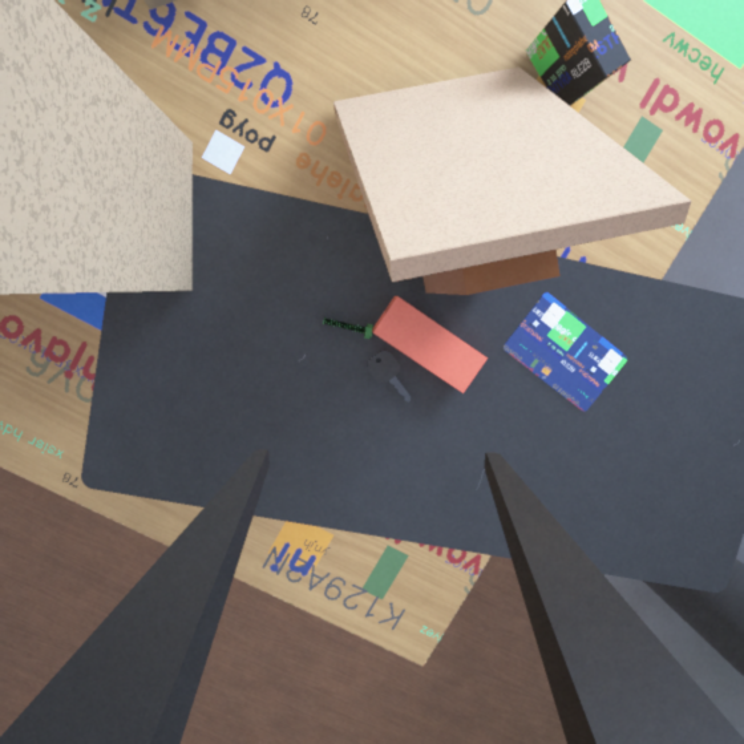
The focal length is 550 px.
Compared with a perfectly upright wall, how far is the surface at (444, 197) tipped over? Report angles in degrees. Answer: 35 deg.
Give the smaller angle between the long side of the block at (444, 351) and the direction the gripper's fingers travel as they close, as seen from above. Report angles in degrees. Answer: 34 deg.
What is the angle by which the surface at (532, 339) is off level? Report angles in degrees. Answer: 0 deg.
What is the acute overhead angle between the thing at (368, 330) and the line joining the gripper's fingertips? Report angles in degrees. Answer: 13 deg.
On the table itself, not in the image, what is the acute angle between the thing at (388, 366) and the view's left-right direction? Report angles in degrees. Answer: 54 deg.
